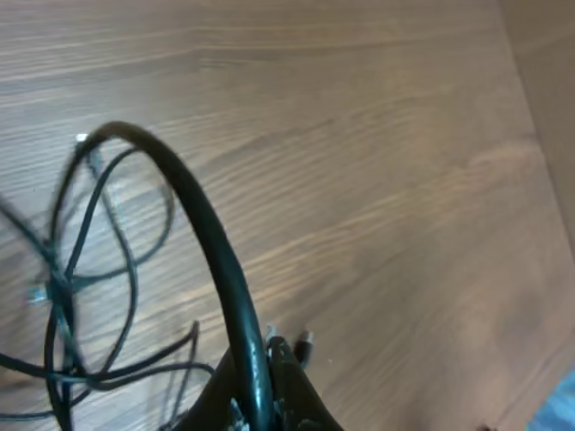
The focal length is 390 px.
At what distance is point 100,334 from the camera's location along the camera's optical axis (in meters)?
0.313

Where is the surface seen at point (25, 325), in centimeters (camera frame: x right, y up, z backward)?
(-20.1, -8.4, -28.5)

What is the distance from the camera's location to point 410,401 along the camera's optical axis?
1.642 feet

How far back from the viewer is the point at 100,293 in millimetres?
317

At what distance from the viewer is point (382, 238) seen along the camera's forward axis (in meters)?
0.506

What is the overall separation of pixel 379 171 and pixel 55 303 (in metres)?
0.396

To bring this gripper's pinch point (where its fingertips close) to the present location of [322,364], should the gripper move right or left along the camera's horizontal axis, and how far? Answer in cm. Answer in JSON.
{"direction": "right", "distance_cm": 4.5}

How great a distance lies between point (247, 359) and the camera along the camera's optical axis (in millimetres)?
70

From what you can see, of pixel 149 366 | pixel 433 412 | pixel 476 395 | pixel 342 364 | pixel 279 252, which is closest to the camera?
pixel 149 366

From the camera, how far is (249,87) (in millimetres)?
423

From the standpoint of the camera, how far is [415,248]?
53.9 cm

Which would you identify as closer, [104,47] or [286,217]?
[104,47]

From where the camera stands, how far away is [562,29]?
694mm

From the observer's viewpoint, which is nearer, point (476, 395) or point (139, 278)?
point (139, 278)

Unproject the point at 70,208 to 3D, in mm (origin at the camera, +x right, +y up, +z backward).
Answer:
(-180, 5, -311)

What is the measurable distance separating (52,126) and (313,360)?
343 mm

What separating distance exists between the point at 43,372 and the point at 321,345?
0.887 feet

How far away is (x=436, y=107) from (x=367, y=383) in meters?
0.412

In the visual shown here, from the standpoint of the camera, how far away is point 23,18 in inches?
12.14

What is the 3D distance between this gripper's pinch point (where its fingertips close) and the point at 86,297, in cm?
27.0

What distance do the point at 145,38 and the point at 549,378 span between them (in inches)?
31.89

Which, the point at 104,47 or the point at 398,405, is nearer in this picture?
the point at 104,47

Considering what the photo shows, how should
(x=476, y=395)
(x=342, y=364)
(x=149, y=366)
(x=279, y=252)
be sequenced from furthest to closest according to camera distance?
(x=476, y=395)
(x=342, y=364)
(x=279, y=252)
(x=149, y=366)

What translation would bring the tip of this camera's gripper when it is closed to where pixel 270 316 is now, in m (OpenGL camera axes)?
(-0.012, -0.071, -0.308)

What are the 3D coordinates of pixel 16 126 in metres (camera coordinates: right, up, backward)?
(-0.217, 0.071, -0.297)

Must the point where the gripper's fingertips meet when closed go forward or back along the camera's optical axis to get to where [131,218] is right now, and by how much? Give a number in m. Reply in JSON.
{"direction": "forward", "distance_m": 0.242}

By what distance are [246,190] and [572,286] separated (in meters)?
0.717
